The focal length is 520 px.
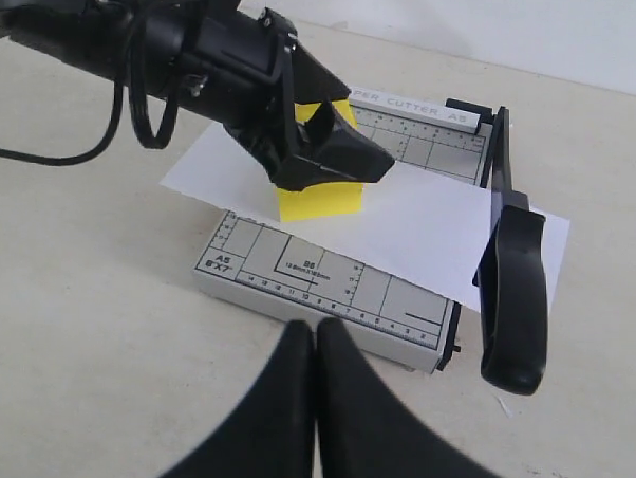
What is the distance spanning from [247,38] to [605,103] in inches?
16.01

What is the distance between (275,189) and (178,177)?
8.1cm

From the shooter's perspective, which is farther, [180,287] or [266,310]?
[180,287]

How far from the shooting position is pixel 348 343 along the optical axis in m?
0.103

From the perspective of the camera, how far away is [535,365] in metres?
0.179

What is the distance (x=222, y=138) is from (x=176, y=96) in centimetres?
16.3

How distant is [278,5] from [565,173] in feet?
1.223

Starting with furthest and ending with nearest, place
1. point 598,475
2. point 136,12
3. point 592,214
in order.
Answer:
1. point 592,214
2. point 598,475
3. point 136,12

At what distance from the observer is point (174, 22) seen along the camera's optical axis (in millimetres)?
260

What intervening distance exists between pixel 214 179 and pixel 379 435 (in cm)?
36.2

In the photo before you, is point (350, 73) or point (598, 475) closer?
point (598, 475)

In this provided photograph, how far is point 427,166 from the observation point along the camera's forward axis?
1.395 feet

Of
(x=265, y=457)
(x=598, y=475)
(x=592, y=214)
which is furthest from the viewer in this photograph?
(x=592, y=214)

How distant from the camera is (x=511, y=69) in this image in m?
0.554

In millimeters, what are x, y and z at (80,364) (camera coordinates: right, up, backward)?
(-165, -87, -367)

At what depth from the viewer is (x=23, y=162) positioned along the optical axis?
0.478 meters

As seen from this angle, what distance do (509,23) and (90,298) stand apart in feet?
1.520

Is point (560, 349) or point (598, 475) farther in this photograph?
point (560, 349)

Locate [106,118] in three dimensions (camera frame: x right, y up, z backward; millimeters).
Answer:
(-210, 119, -512)

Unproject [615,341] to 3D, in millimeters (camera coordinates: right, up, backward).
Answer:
(208, -71, -374)

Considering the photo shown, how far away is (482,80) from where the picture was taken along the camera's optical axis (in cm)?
54.2

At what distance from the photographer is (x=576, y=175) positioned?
465 millimetres

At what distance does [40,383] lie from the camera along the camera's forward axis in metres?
0.359
